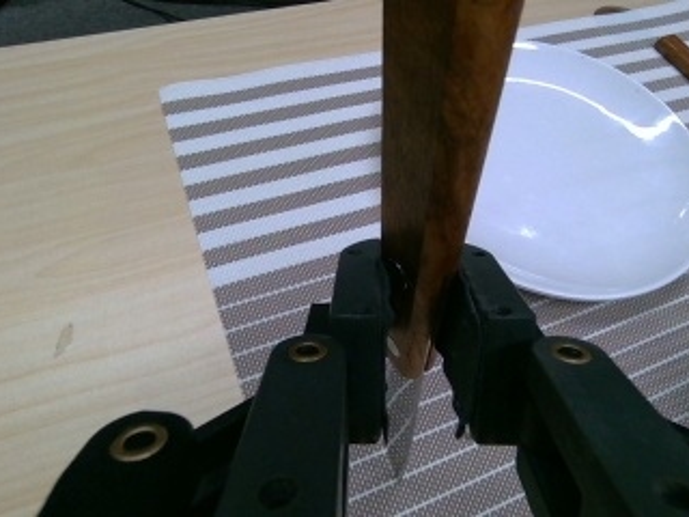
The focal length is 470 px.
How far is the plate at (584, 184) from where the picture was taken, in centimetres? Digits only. 27.7
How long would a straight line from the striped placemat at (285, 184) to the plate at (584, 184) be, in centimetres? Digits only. 18.1
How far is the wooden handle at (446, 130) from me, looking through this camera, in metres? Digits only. 0.062
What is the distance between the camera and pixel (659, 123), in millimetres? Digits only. 293
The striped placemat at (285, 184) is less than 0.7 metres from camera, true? yes
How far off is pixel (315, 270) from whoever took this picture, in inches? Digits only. 9.7
